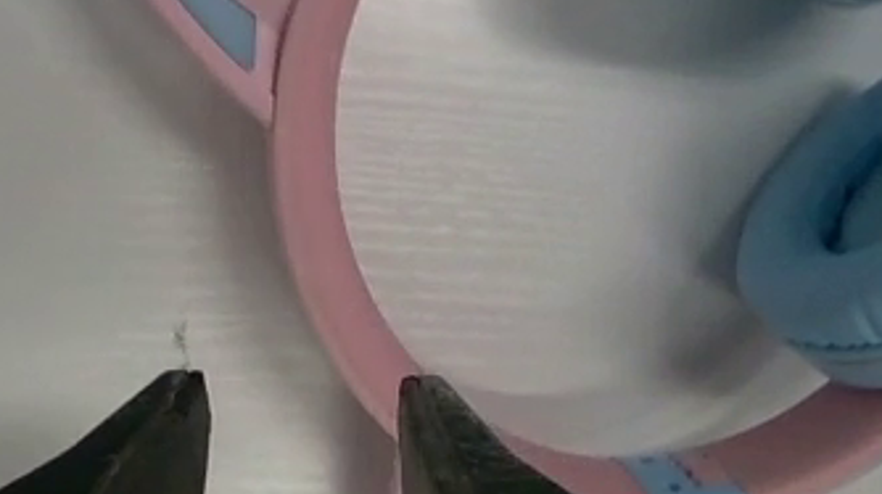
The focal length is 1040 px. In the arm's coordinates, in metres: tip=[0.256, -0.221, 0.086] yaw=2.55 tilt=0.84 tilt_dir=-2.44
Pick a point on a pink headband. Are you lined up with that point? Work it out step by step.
Pink headband: at (331, 162)
Spot straight below the gripper: (212, 328)
Gap right in the image ≈ 0.020 m
Gap up in the image ≈ 0.034 m
Image right, in the arm's axes = (cos(yaw), sin(yaw)) = (cos(2.55), sin(2.55)) = (-0.830, 0.558)
Image up, in the arm's axes = (-sin(yaw), cos(yaw)) = (-0.558, -0.830)
Move = gap right × image right + gap up × image up = 0.020 × (-0.830, 0.558) + 0.034 × (-0.558, -0.830) = (-0.036, -0.017) m
New position = tip + move = (0.256, -0.221) + (-0.036, -0.017) = (0.220, -0.238) m
Distance to move = √((-0.036)² + (-0.017)²) = 0.040 m
Lined up (within 0.02 m)? 0.040 ≥ 0.02, so no
